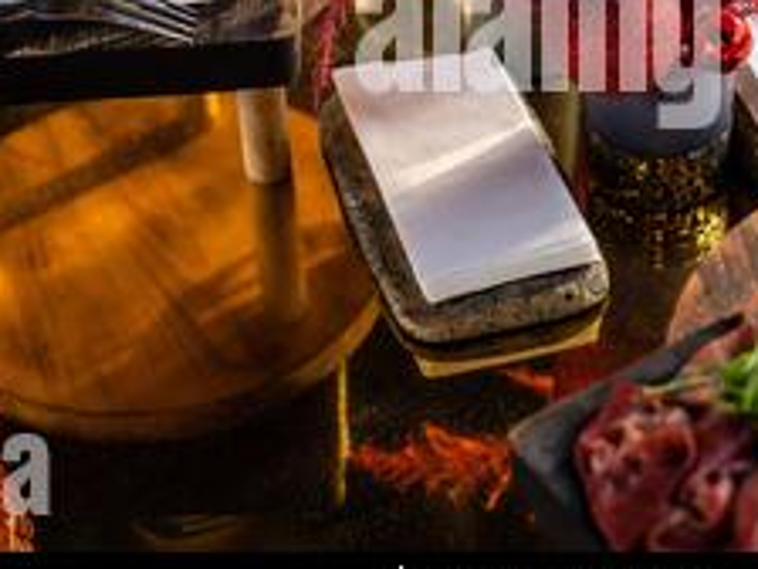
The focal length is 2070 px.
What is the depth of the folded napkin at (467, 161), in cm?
114.8
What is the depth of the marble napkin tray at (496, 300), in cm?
111.0
